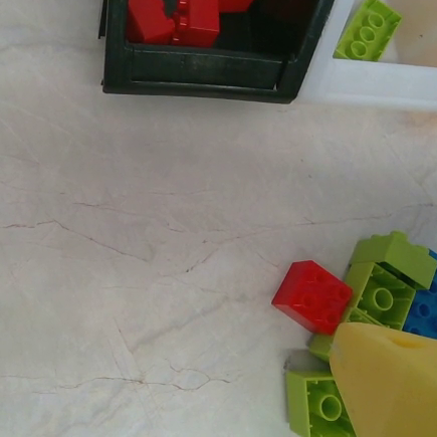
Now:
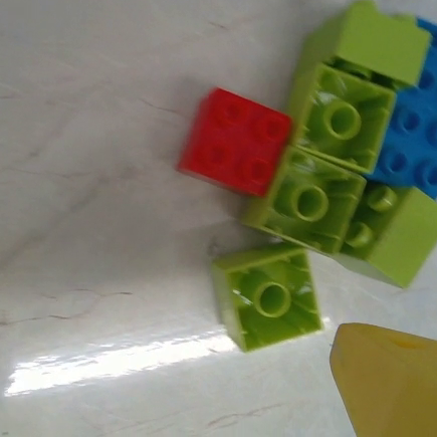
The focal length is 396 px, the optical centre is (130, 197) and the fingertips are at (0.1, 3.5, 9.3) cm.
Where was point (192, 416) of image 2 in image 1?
out of view
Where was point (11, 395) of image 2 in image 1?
out of view
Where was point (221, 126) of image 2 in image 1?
[311, 284]
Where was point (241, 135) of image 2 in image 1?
[323, 293]
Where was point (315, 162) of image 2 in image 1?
[365, 320]
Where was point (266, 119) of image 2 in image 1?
[339, 286]
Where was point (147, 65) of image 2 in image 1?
[264, 234]
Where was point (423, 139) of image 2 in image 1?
[430, 323]
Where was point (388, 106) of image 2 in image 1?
[410, 297]
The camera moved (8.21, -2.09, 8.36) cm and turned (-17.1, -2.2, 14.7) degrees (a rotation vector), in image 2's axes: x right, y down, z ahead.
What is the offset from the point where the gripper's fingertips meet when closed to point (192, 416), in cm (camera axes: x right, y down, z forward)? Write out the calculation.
Match in image 1: out of view, so can't triangulate
Depth by eye ≈ 16.4 cm
Right of the camera = (x - centre x) * depth / focal length = (192 - 130) * 16.4 / 396 = 2.6 cm
Down from the camera = (y - centre y) * depth / focal length = (416 - 197) * 16.4 / 396 = 9.1 cm
From the fingertips = (right, down, depth) - fingertips = (2.6, 9.1, 16.4) - (0.1, 3.5, 9.3) = (2.5, 5.6, 7.1) cm
Between the fingers? no
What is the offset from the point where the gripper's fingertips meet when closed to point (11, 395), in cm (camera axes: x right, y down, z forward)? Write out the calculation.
Match in image 1: out of view, so can't triangulate
Depth by eye ≈ 15.7 cm
Right of the camera = (x - centre x) * depth / focal length = (11 - 130) * 15.7 / 396 = -4.7 cm
Down from the camera = (y - centre y) * depth / focal length = (395 - 197) * 15.7 / 396 = 7.8 cm
From the fingertips = (right, down, depth) - fingertips = (-4.7, 7.8, 15.7) - (0.1, 3.5, 9.3) = (-4.8, 4.3, 6.4) cm
Between the fingers? no
